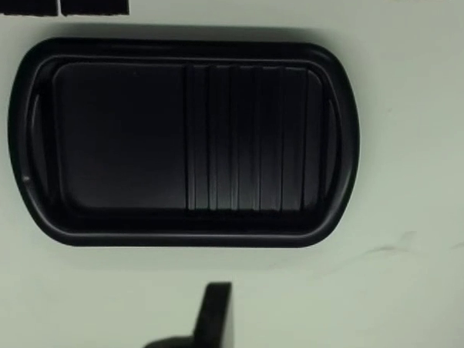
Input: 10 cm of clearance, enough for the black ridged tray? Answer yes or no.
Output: No
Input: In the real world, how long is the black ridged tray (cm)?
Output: 26.1
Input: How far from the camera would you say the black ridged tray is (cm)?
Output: 44.0
